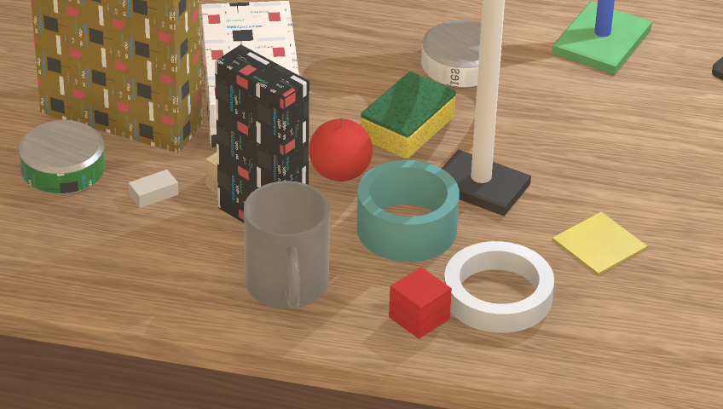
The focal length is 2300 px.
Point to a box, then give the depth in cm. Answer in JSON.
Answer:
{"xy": [258, 126], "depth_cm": 217.6}

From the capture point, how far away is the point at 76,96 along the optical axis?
93.08 inches

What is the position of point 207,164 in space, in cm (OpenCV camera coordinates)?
(-15.3, -4.0, 229.3)

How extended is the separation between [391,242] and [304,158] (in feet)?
0.385

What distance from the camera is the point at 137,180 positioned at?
7.528 feet

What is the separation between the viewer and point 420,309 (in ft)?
6.968

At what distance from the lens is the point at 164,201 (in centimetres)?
229.5

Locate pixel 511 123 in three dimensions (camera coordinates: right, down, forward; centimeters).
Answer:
(15.6, -8.5, 240.5)

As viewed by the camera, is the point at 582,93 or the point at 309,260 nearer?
the point at 309,260

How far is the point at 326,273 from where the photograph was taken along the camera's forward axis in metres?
2.186

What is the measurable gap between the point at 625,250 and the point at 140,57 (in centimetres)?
51.7

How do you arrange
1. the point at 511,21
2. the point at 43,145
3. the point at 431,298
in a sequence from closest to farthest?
the point at 431,298 → the point at 43,145 → the point at 511,21

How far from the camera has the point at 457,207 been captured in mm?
2234

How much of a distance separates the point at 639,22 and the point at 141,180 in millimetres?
599

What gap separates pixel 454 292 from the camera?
7.097ft

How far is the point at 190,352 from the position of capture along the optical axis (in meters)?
2.143

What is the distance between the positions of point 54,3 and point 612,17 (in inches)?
24.05

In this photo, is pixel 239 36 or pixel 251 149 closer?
pixel 251 149
